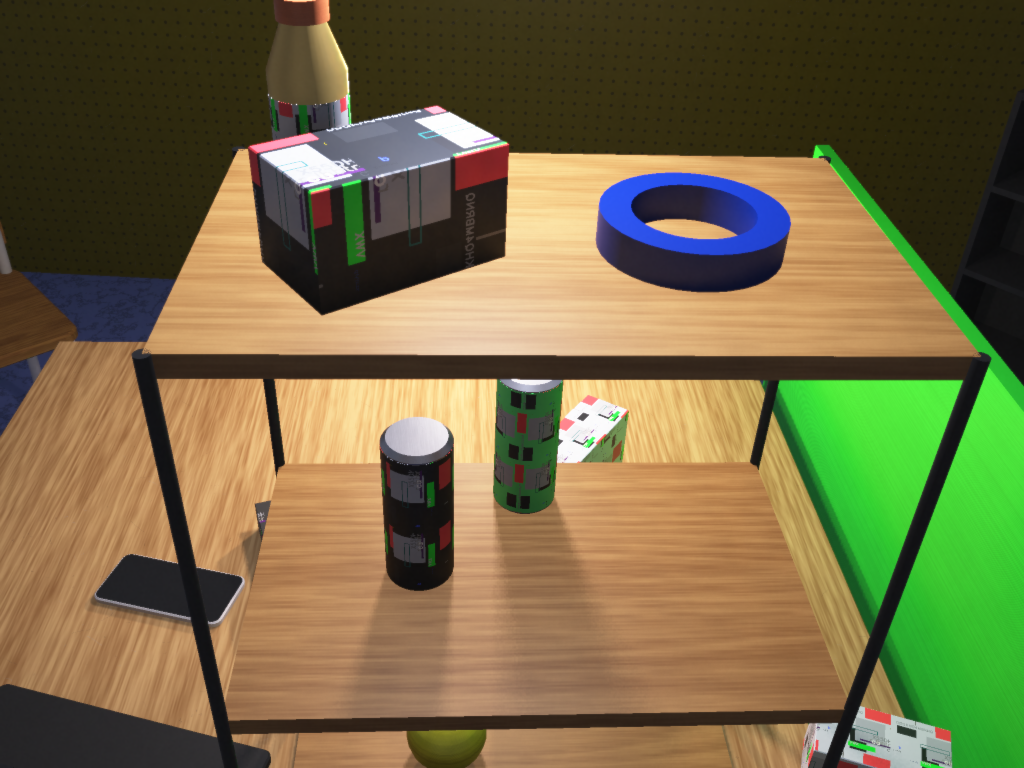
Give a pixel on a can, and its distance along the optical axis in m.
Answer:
(418,502), 0.701 m

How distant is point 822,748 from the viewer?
36.41 inches

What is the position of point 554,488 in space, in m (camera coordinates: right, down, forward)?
(0.036, 0.089, 0.837)

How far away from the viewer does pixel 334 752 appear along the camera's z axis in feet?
3.188

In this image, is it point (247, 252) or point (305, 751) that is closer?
point (247, 252)

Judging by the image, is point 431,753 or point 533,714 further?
point 431,753

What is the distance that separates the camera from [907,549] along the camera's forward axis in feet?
1.935

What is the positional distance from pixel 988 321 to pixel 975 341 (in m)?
1.733

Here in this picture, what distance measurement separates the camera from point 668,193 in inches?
24.63

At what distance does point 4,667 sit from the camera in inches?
41.70

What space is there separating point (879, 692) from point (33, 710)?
2.926ft

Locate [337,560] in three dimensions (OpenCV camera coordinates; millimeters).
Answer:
(-139, 140, 782)

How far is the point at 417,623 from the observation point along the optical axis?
732 millimetres

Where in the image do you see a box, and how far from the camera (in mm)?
(379, 205), 512 mm

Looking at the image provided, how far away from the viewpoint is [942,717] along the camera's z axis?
1.064 metres

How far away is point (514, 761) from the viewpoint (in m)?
0.970

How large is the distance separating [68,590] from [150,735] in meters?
0.255

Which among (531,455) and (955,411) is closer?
(955,411)

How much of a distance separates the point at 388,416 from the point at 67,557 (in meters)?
0.468
